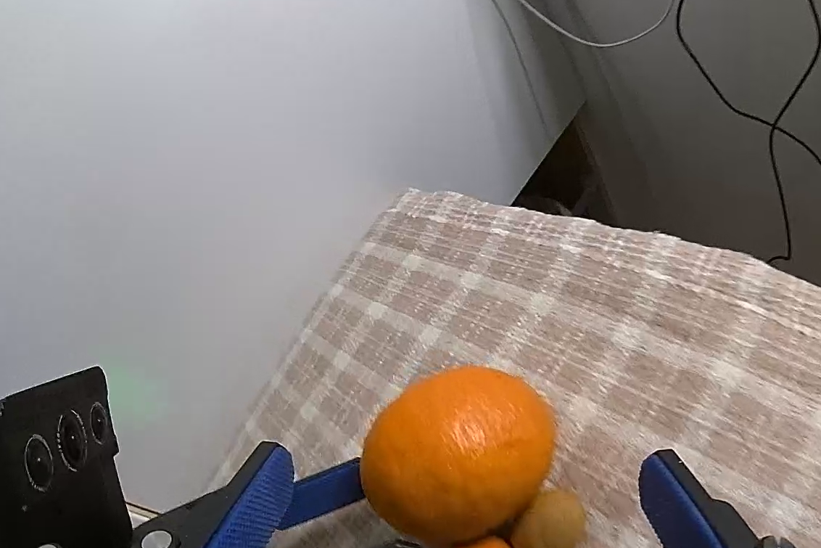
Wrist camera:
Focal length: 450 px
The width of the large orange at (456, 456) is 7 centimeters.
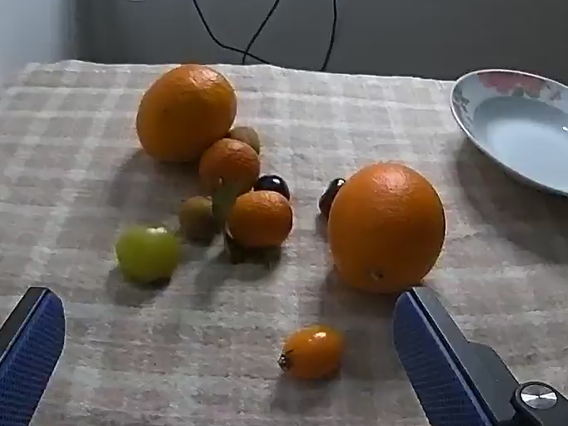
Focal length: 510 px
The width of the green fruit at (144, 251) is 4 centimeters.
